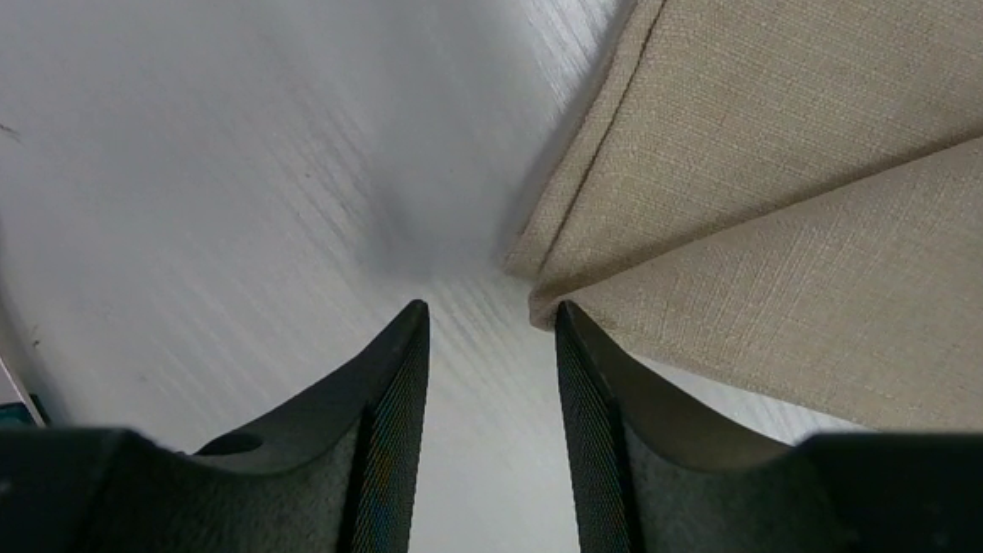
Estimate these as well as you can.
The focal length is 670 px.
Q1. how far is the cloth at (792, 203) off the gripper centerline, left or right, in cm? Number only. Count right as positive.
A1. +7.2

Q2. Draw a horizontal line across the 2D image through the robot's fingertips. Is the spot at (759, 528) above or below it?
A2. below

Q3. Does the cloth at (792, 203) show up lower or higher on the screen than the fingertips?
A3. higher

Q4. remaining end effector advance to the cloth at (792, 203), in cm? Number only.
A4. 2.5

